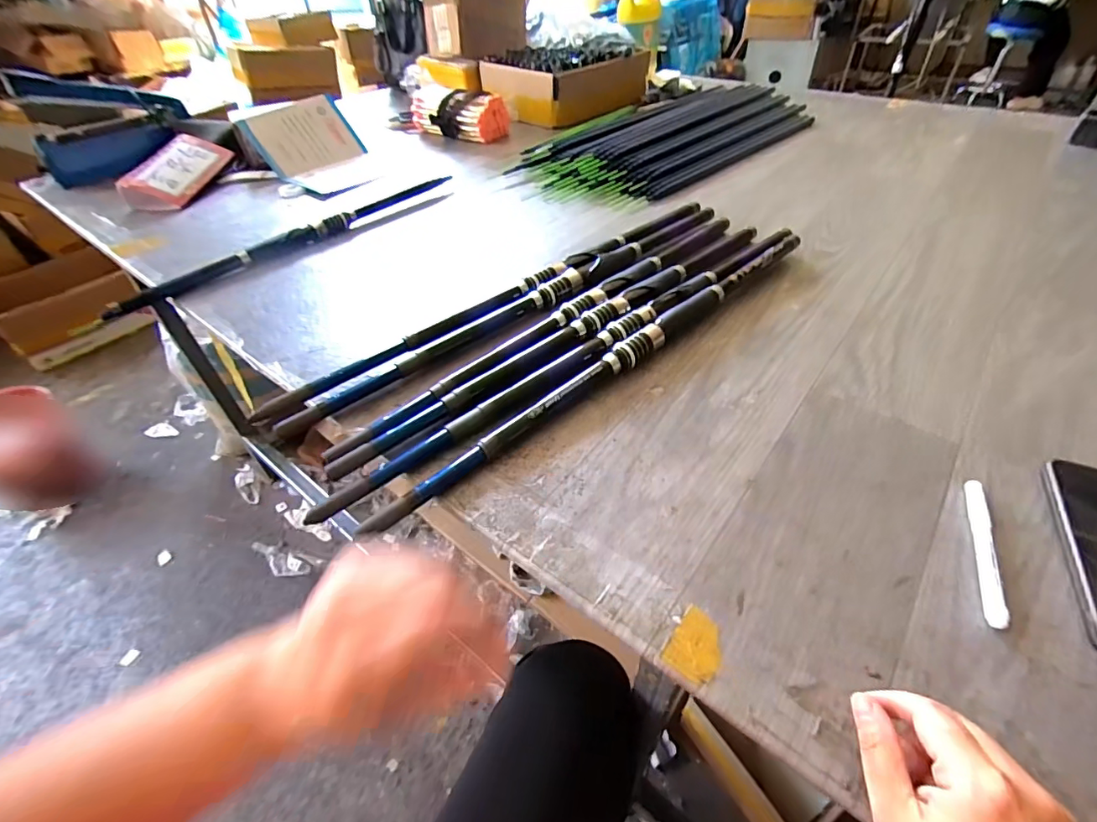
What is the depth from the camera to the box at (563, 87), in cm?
125.0
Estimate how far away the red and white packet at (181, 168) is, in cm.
93.4
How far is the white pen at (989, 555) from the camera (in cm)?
35.4
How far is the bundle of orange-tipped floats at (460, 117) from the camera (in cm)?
114.0
